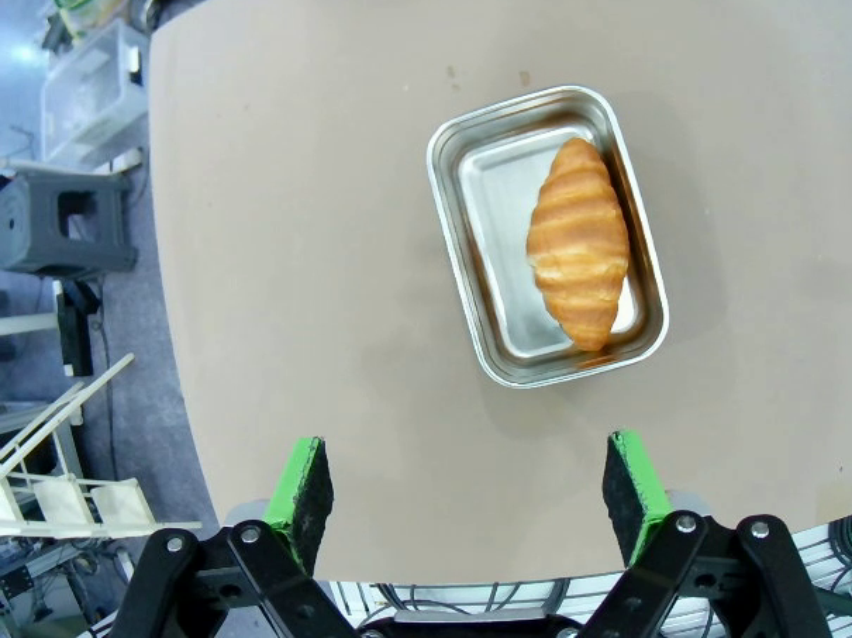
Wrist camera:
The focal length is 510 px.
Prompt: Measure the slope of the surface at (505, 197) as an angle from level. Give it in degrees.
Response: 1

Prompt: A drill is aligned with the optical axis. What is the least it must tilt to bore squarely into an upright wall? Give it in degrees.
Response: 73

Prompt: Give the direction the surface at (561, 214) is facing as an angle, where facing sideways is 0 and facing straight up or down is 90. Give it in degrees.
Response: 60

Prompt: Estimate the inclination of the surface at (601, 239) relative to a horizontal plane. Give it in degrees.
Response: 7

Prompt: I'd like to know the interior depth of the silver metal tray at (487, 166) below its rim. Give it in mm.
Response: 54

